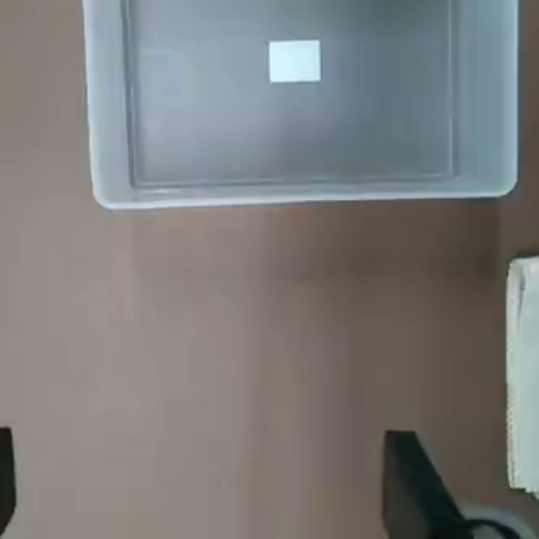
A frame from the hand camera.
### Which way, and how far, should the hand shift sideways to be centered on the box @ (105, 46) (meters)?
left by 0.104 meters

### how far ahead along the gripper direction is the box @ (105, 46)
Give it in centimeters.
37.4 centimeters

